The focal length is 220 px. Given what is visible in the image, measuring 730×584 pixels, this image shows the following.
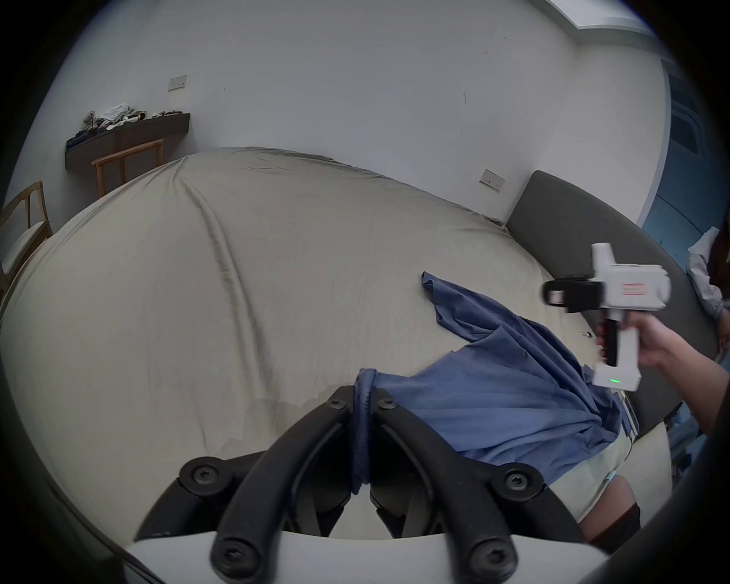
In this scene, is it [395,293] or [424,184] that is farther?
[424,184]

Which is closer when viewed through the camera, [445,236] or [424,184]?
[445,236]

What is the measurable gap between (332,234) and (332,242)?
0.033 m

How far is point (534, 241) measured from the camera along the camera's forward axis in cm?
100.0

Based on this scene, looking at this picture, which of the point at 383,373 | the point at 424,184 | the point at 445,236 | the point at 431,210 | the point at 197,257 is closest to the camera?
the point at 383,373

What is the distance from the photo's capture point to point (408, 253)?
0.472 m

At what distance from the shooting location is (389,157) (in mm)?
1072

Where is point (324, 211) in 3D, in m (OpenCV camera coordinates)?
(-0.101, -0.204, 0.512)

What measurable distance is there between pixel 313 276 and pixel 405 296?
152 mm

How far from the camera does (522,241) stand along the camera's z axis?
3.609ft

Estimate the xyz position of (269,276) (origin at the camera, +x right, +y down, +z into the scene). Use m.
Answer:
(-0.138, -0.024, 0.291)

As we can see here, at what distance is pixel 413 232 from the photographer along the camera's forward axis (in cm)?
58.1

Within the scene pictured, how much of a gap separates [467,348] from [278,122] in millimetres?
1361

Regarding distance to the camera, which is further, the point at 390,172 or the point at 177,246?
the point at 390,172

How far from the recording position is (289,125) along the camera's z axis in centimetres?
92.0

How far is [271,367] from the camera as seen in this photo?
19.9 cm

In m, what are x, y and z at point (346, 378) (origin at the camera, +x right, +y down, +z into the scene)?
(-0.020, 0.091, 0.218)

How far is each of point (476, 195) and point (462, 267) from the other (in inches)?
39.68

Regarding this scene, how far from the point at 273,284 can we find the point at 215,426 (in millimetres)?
194

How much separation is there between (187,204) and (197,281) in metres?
0.302

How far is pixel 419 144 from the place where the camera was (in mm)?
1013

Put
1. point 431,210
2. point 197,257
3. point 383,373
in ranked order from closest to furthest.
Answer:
1. point 383,373
2. point 197,257
3. point 431,210

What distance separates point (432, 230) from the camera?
0.649m
